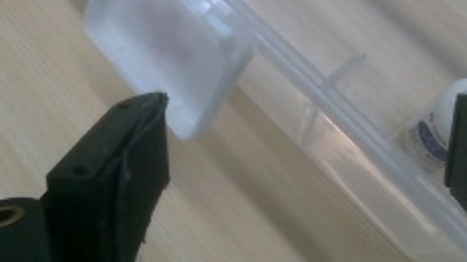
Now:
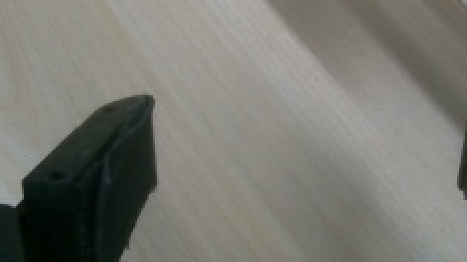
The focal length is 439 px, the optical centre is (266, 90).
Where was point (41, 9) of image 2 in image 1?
out of view
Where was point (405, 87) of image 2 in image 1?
[236, 196]
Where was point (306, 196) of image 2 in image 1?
out of view
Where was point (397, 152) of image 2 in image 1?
[230, 247]
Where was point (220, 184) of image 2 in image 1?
out of view
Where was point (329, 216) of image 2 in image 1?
out of view
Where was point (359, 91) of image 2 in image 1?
[203, 203]
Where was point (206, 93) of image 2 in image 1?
hidden
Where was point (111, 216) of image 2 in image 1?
on the gripper
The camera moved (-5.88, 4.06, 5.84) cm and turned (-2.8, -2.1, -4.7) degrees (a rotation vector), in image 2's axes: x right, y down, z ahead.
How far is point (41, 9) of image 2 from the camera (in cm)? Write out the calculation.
In image 1: out of view, so can't triangulate
Estimated depth ≈ 16.3 cm
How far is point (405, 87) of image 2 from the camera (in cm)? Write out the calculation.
In image 1: (236, 196)
Lens distortion: small
Corrected for the turn = (236, 196) rotated by (2.8, 2.1, 4.7) degrees = (245, 171)
Shift in x = 245 - 405 = -160 px
Pixels from centre = 245 - 266 = -21 px
Depth = (focal length × move right - pixels from centre × move ahead) / shift = (439 × (-5.88) - (-21) × 5.84) / (-160) = (-2581.32 - (-122.64)) / (-160) = -2458.68 / (-160) = 15.4 cm
